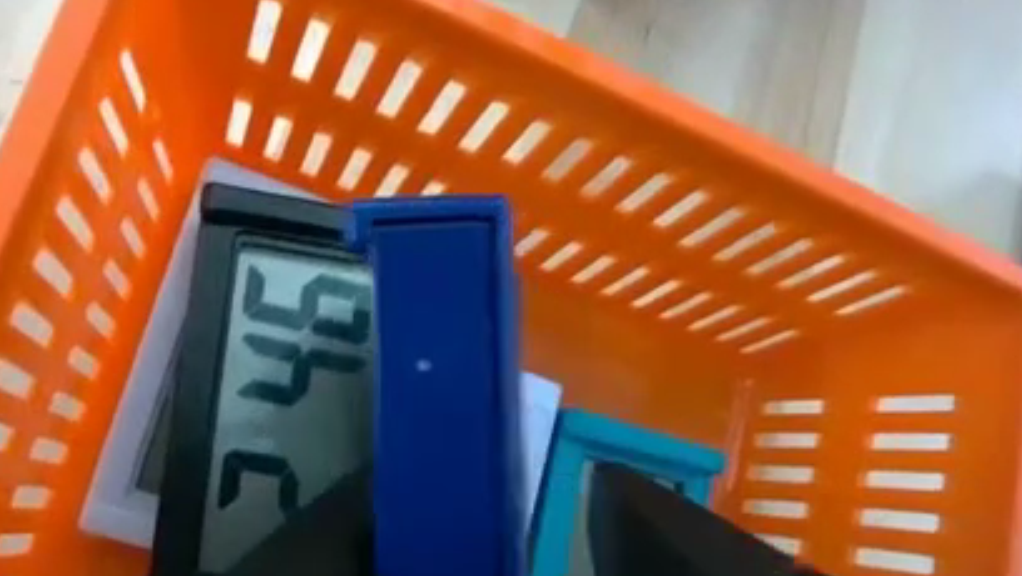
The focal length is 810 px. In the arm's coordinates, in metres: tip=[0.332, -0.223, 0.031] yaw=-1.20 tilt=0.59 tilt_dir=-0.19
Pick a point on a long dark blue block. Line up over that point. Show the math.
Long dark blue block: at (444, 469)
Where the gripper would land: (405, 486)
Offset right in the picture ≈ -0.019 m, ignoring height (the point only appears right of the landing spot because of the viewpoint)
Offset up in the picture ≈ 0.003 m
Picture right, in the arm's axes = (cos(yaw), sin(yaw)) = (cos(-1.20), sin(-1.20)) = (0.362, -0.932)
Picture up, in the arm's axes = (-sin(yaw), cos(yaw)) = (0.932, 0.362)
Move = offset right · picture right + offset up · picture up = -0.019 · (0.362, -0.932) + 0.003 · (0.932, 0.362) = (-0.004, 0.019) m
New position = tip + move = (0.332, -0.223) + (-0.004, 0.019) = (0.328, -0.204) m
Length of the move = √((-0.004)² + 0.019²) = 0.019 m
Lined up before the move (within 0.02 m)? 0.019 < 0.02, so yes
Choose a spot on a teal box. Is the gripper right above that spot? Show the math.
Teal box: at (557, 554)
Where the gripper would land: (405, 486)
Offset right in the picture ≈ 0.019 m
Offset up in the picture ≈ -0.011 m
Picture right, in the arm's axes = (cos(yaw), sin(yaw)) = (cos(-1.20), sin(-1.20)) = (0.362, -0.932)
Picture up, in the arm's axes = (-sin(yaw), cos(yaw)) = (0.932, 0.362)
Move = offset right · picture right + offset up · picture up = 0.019 · (0.362, -0.932) + (-0.011) · (0.932, 0.362) = (-0.003, -0.022) m
New position = tip + move = (0.332, -0.223) + (-0.003, -0.022) = (0.329, -0.245) m
Length of the move = √((-0.003)² + (-0.022)²) = 0.022 m
Lined up (within 0.02 m)? 0.022 ≥ 0.02, so no
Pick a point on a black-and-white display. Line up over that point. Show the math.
Black-and-white display: at (259, 381)
Where the gripper would land: (405, 486)
Offset right in the picture ≈ -0.031 m
Offset up in the picture ≈ 0.015 m
Picture right, in the arm's axes = (cos(yaw), sin(yaw)) = (cos(-1.20), sin(-1.20)) = (0.362, -0.932)
Picture up, in the arm's axes = (-sin(yaw), cos(yaw)) = (0.932, 0.362)
Move = offset right · picture right + offset up · picture up = -0.031 · (0.362, -0.932) + 0.015 · (0.932, 0.362) = (0.003, 0.034) m
New position = tip + move = (0.332, -0.223) + (0.003, 0.034) = (0.335, -0.189) m
Length of the move = √(0.003² + 0.034²) = 0.034 m
Lined up before the move (within 0.02 m)? 0.034 ≥ 0.02, so no
